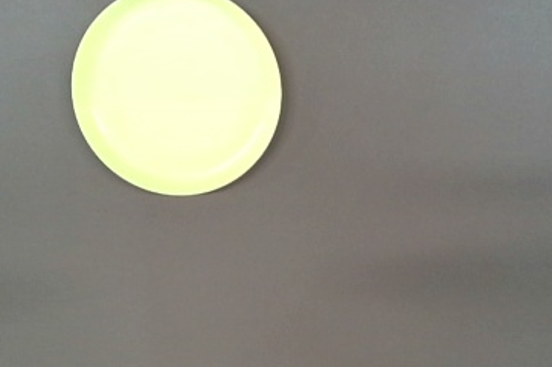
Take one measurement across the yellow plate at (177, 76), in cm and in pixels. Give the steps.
True size ≈ 18.5 cm
Edge pixels: (72, 89), (279, 89)
Size in the image = 279 - 72 = 207 px
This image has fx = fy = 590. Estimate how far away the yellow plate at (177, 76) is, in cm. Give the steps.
Distance = focal length · true size / size in the image = 590 · 18.5 / 207 = 52.7 cm
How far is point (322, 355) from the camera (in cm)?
61.4
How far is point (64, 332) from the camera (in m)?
0.597
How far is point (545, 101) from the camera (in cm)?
55.2
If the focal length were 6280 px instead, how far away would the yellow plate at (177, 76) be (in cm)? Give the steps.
Distance = focal length · true size / size in the image = 6280 · 18.5 / 207 = 561.3 cm
